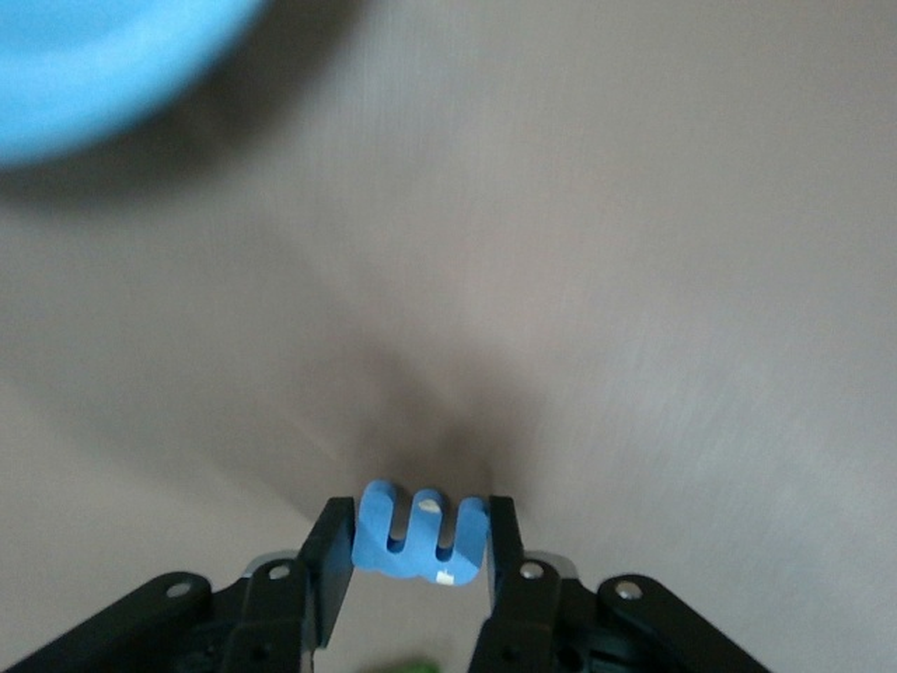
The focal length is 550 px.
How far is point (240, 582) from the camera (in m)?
0.12
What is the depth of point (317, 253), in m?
0.15
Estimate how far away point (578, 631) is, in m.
0.11
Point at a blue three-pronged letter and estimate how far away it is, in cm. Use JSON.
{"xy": [422, 539], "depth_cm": 15.1}
